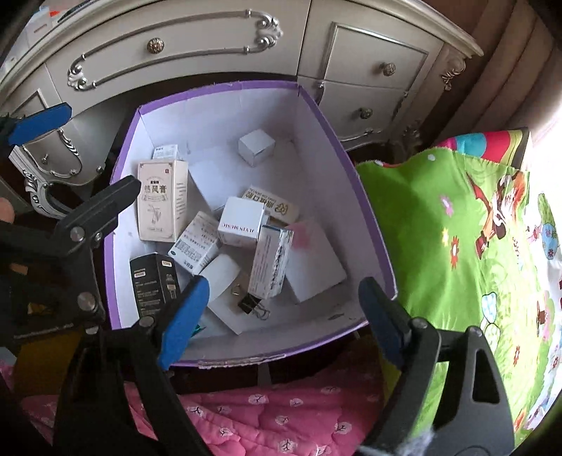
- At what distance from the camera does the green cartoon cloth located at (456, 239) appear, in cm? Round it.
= 17
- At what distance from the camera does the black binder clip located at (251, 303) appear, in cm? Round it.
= 23
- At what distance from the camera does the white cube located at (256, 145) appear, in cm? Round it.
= 30
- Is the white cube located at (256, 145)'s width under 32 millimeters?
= no
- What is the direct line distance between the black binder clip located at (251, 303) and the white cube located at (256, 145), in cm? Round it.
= 22
